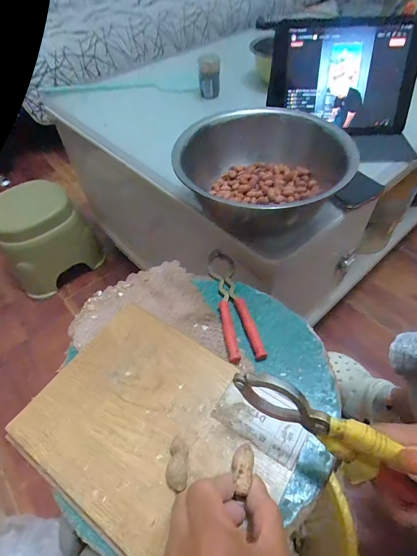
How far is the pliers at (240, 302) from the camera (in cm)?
37.4
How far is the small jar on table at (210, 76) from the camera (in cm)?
68.8
